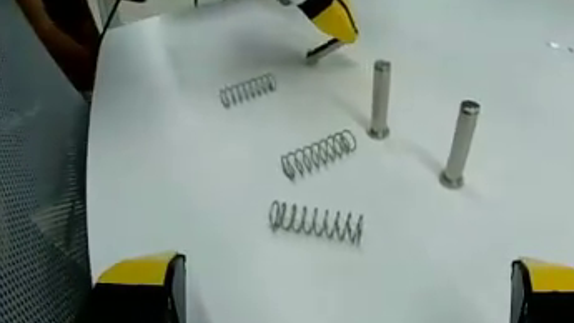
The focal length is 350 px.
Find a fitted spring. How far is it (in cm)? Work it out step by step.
Location: (263, 85)
Edges: (220, 99), (276, 81)
Apparent span = √((276 - 220)² + (99 - 81)²) = 59 px
Physical span ≈ 5.6 cm
Depth = focal length × physical span / apparent span = 350 × 5.6 / 59 = 33.2 cm
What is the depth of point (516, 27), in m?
0.511
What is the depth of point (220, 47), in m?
0.419
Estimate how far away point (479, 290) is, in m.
0.152
